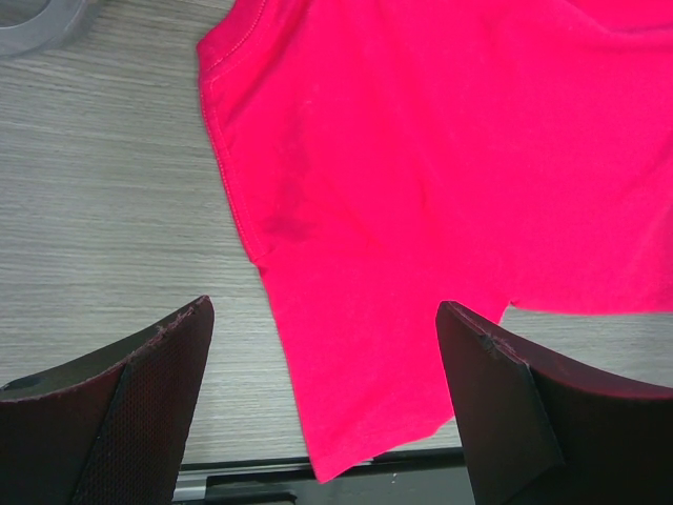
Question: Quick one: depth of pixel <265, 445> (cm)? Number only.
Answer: 31.8

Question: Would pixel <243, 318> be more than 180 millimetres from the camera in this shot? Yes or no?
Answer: yes

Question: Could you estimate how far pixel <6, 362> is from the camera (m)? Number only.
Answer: 0.267

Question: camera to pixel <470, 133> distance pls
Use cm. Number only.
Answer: 31.4

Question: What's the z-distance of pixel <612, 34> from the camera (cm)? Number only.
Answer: 32.9

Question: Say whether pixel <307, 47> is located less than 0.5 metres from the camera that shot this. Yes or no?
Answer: yes

